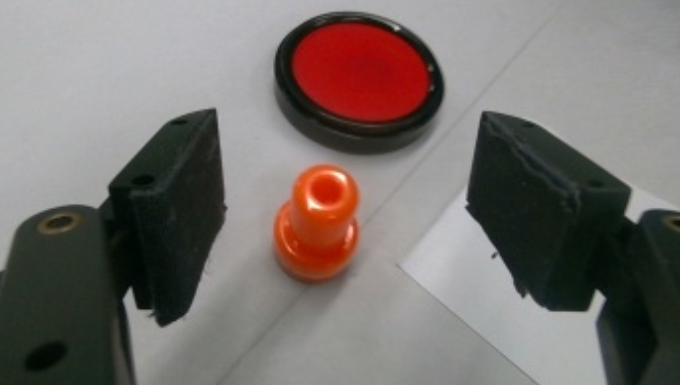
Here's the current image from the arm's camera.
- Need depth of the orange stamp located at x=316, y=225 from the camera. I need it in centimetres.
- Roughly 11cm from the viewpoint.
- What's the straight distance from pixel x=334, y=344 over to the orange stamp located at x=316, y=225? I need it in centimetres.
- Close to 4cm.
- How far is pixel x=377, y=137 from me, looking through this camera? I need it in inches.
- Around 6in.
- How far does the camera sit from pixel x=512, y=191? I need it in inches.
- Pixel x=512, y=191 sits about 4in away.
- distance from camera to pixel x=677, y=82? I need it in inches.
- The depth is 9in.
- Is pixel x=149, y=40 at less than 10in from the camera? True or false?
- True.
